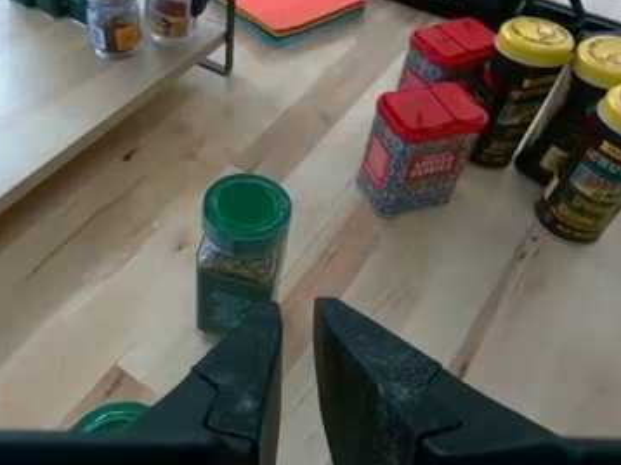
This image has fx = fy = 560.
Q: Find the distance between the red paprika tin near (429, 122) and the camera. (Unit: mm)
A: Maybe 363mm.
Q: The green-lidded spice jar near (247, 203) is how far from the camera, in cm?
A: About 27.8cm.
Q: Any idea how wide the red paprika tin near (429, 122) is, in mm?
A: I'd put it at 67mm.
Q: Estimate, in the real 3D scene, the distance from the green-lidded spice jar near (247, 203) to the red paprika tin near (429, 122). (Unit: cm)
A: Straight line: 15.6cm.
